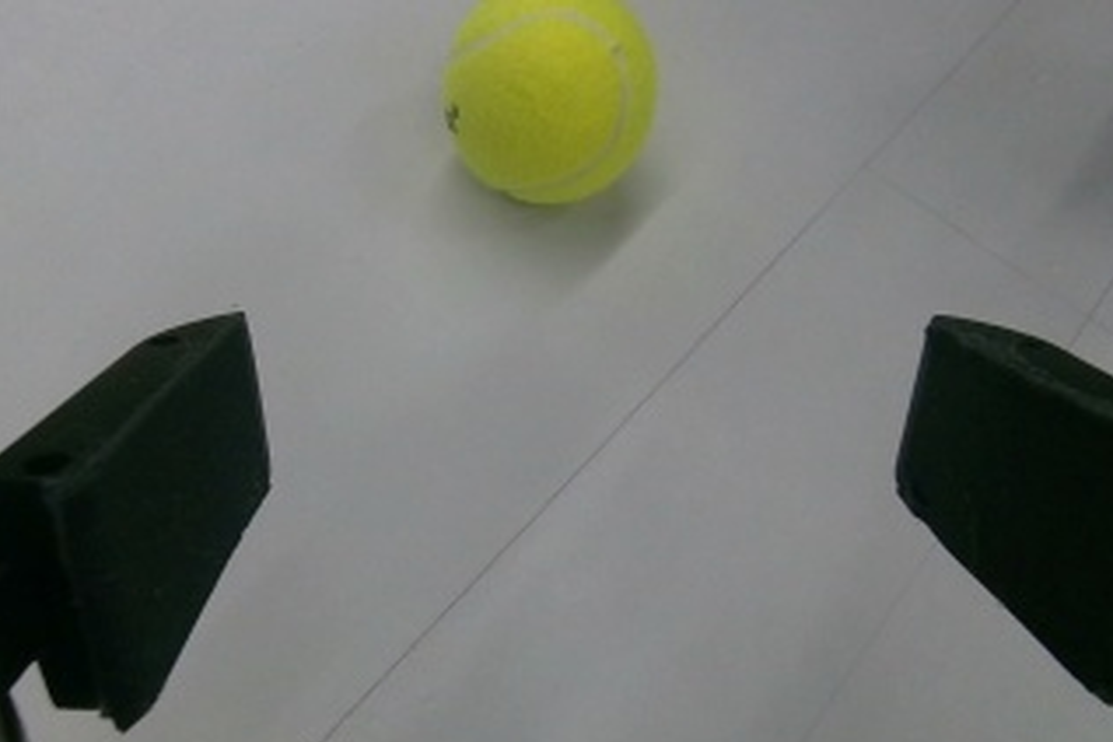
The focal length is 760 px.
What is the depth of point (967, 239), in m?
0.270
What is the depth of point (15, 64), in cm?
26.9
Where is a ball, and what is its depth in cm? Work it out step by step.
Position in the image: (547, 96)
Edges: (442, 103), (656, 103)
Apparent size = 656 - 442 = 214 px
Actual size ≈ 6.4 cm
Distance = focal length × actual size / apparent size = 760 × 6.4 / 214 = 22.7 cm
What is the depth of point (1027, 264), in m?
0.267
